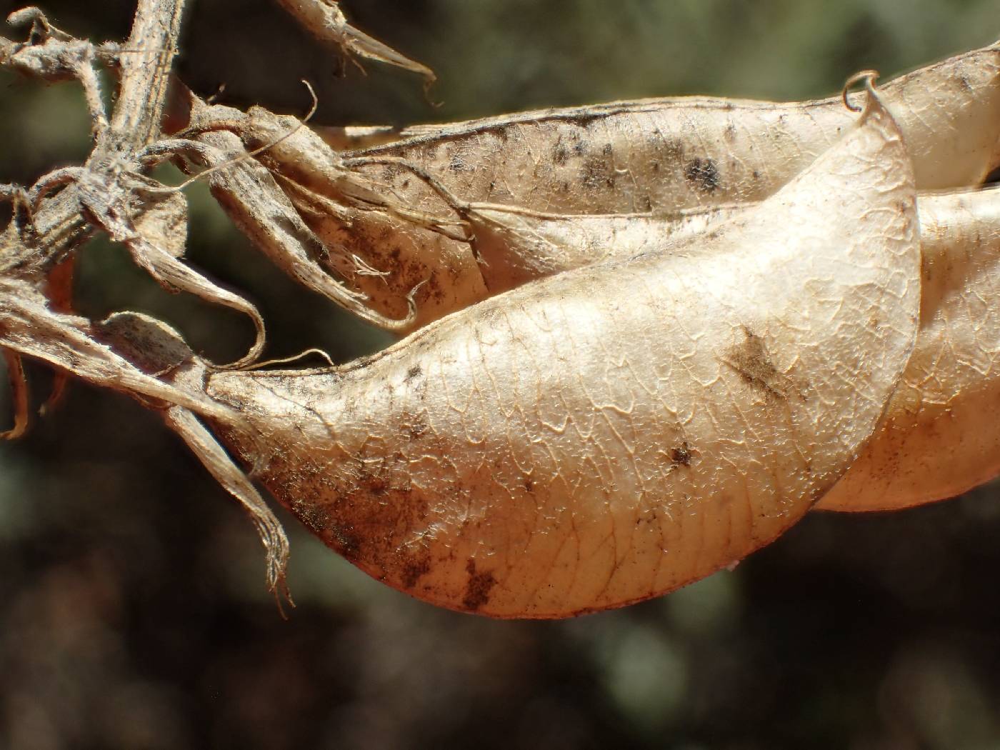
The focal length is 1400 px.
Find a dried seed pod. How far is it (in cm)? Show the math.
Position in the image: (610, 404)
Opposite edges: (310, 524), (915, 284)
Size in pixels = √((915 - 310)² + (524 - 284)²) = 651 px
Real size ≈ 1.8 cm
Depth = focal length × real size / size in pixels = 1400 × 1.8 / 651 = 3.9 cm
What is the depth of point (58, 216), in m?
0.038
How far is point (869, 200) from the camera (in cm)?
4.0
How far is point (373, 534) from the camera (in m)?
0.039
